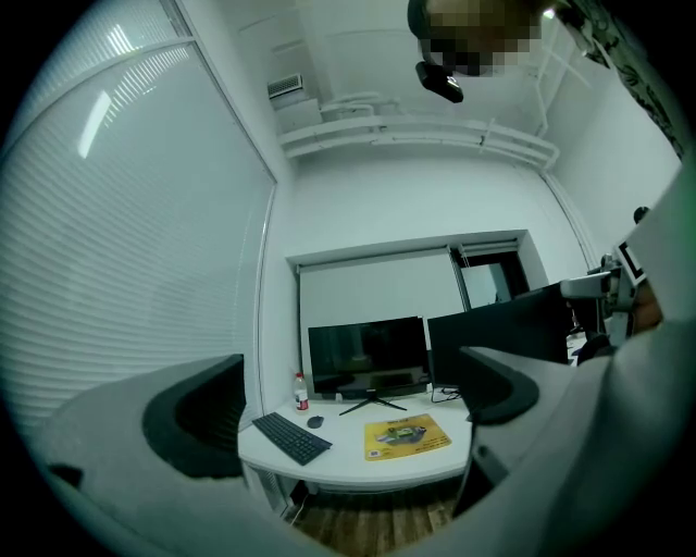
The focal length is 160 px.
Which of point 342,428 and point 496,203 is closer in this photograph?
point 342,428

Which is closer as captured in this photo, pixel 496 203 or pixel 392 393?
pixel 392 393

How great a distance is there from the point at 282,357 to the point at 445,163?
2291 mm

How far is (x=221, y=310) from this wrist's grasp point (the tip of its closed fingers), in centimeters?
77.4

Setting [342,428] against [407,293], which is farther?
[407,293]

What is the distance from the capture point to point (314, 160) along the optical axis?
1.62m

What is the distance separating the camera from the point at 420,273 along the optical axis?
1217 millimetres

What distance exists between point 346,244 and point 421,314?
2.475 feet

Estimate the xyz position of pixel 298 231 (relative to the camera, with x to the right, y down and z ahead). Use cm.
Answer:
(-44.2, -38.4, 129.8)

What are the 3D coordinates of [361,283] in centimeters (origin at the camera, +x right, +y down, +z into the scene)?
(7.4, 4.6, 125.0)

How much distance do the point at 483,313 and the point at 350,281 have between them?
0.91 metres

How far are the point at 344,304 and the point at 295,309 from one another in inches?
16.04

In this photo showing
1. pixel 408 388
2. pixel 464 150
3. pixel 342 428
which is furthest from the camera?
pixel 464 150

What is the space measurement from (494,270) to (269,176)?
86.68 inches

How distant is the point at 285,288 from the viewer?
3.830 feet

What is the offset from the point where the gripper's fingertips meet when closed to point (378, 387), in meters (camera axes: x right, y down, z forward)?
(0.130, 0.512, 0.634)

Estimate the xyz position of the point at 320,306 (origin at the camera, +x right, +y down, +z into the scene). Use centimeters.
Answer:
(-24.2, 22.1, 123.3)

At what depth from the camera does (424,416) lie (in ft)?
1.83

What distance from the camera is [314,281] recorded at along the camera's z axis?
1300 mm

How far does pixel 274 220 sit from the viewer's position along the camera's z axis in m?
1.11

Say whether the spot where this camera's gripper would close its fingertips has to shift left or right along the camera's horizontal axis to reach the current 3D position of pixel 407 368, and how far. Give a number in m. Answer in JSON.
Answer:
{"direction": "right", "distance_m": 0.271}

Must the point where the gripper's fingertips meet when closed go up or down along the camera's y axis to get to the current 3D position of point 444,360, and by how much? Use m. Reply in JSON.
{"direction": "down", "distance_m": 0.312}

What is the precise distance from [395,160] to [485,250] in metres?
1.25

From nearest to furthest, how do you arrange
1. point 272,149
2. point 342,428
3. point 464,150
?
1. point 342,428
2. point 272,149
3. point 464,150

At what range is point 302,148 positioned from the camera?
4.142 feet

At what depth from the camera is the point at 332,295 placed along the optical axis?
1250 millimetres

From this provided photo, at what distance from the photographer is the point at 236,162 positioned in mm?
712
